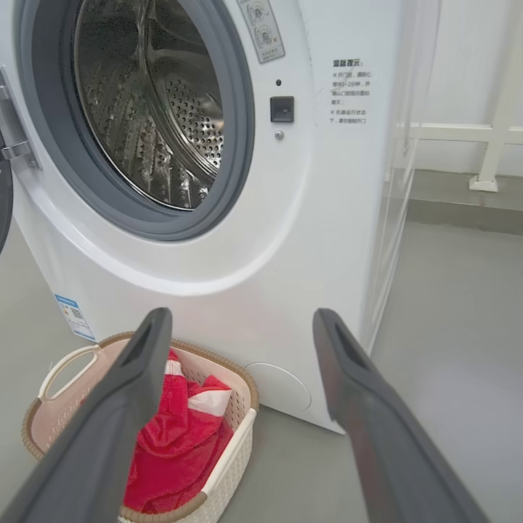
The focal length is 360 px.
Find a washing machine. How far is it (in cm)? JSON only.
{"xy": [187, 128], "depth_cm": 83.8}
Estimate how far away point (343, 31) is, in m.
0.264
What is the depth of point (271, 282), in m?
0.435
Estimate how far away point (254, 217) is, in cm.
41.9
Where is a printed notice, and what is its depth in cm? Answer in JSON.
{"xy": [351, 78], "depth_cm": 27.9}
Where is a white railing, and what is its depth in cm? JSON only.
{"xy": [497, 135], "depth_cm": 101.6}
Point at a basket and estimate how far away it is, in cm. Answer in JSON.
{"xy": [51, 409], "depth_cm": 53.0}
